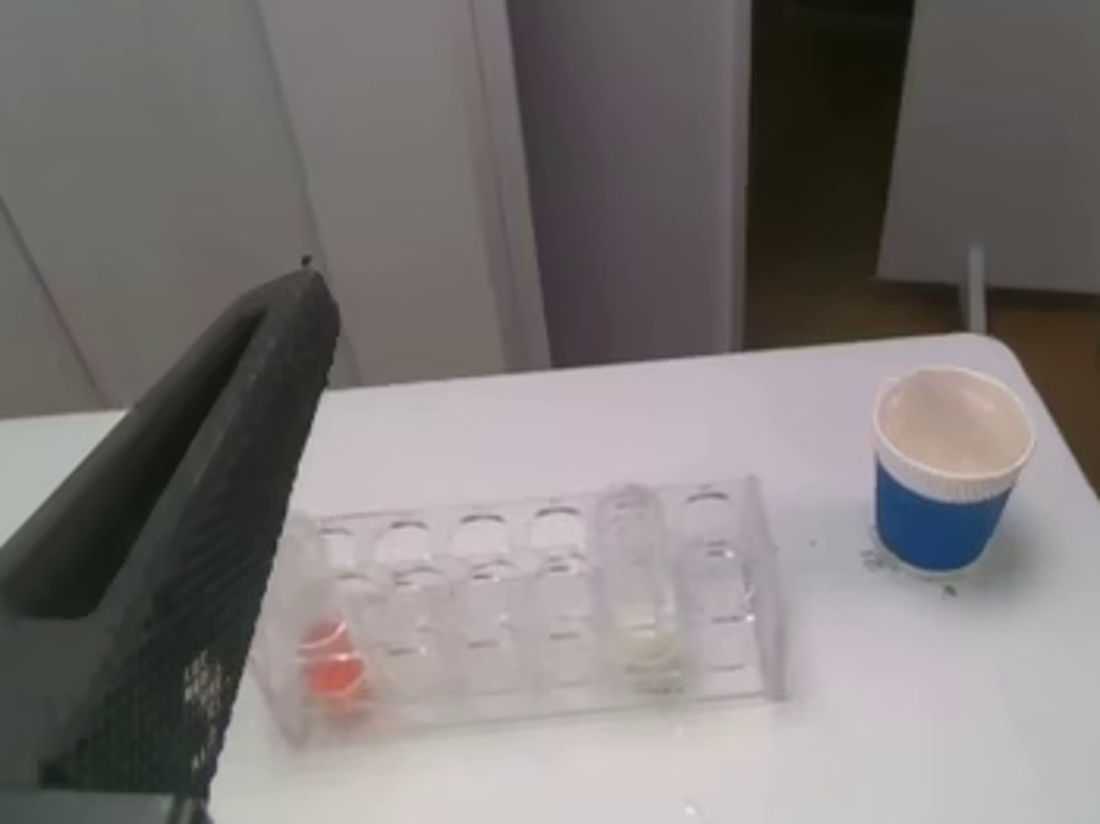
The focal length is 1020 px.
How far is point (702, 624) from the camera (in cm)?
49.2
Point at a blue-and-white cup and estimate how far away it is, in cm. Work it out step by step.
Position in the image: (950, 426)
Edge pixels: (953, 369), (953, 570)
Size in pixels = 570 - 369 = 201 px
Actual size ~ 10.4 cm
Depth = focal length * actual size / size in pixels = 1020 * 10.4 / 201 = 52.8 cm
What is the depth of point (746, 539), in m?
0.48
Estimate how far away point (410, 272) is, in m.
1.31
